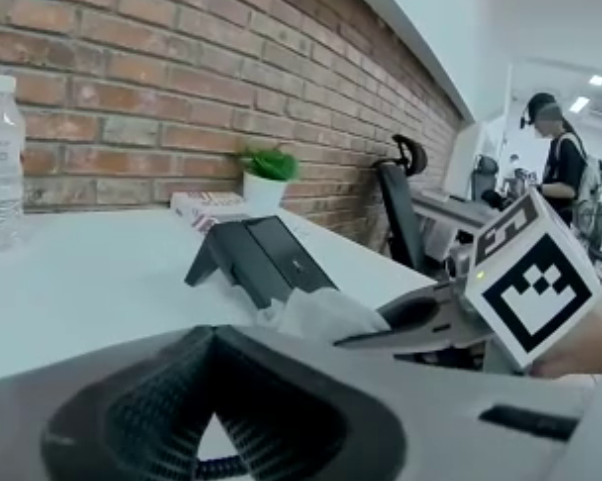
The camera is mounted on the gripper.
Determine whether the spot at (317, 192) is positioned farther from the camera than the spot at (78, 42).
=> yes
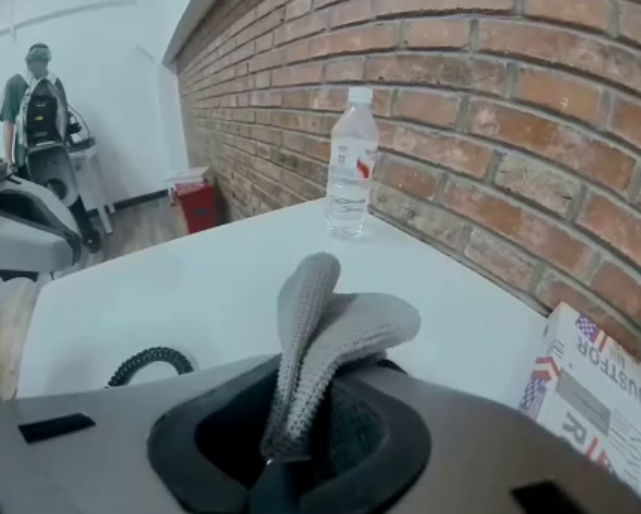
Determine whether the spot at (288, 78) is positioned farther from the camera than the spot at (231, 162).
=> no
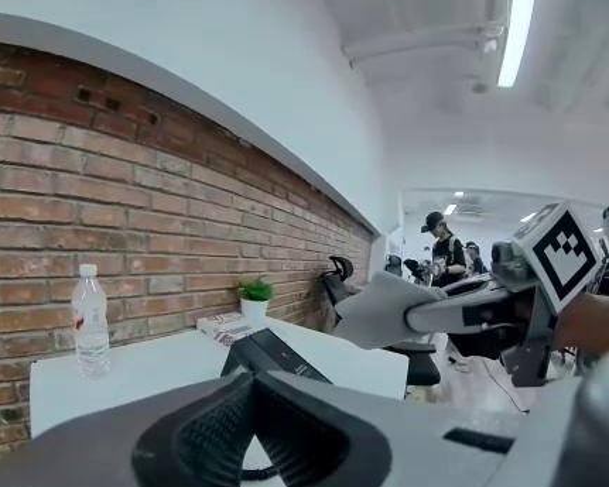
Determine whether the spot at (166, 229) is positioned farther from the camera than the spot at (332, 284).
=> no
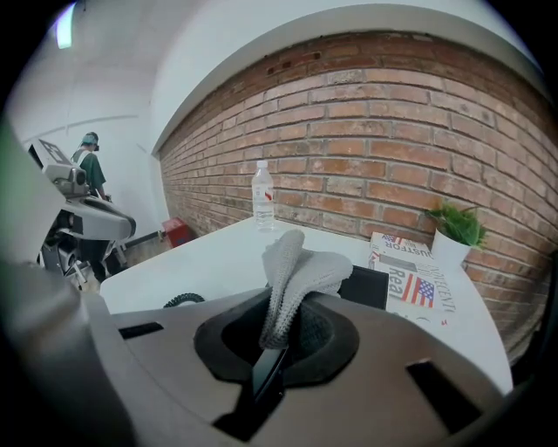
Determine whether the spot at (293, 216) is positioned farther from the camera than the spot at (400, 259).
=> yes
